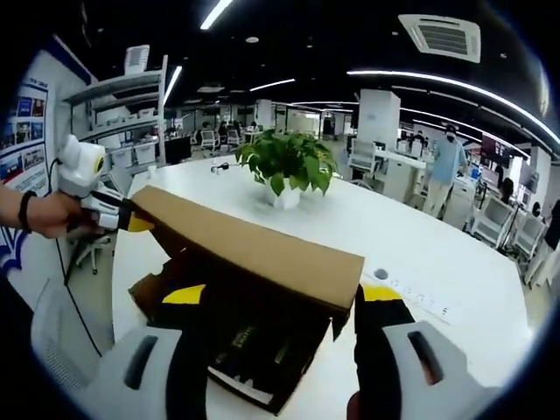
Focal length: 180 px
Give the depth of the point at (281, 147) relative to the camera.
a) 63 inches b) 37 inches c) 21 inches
c)
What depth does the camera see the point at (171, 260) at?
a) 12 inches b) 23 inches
a)
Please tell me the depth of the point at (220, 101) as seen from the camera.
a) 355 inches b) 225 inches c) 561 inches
b)
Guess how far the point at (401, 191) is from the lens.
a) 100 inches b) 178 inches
a)
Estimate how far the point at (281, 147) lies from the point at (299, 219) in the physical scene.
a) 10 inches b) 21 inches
a)
